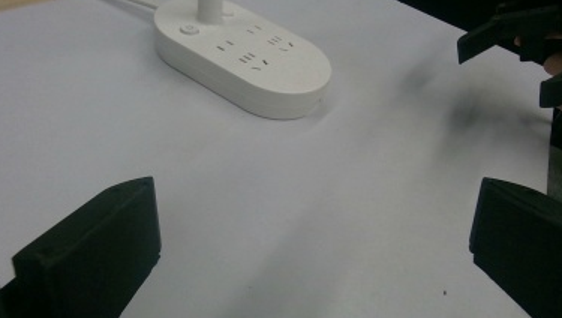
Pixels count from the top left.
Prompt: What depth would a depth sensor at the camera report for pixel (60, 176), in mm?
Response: About 212mm

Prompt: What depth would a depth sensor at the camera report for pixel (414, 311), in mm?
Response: About 200mm

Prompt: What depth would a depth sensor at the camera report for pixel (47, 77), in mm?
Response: About 266mm

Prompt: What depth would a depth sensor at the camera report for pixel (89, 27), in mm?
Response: About 319mm

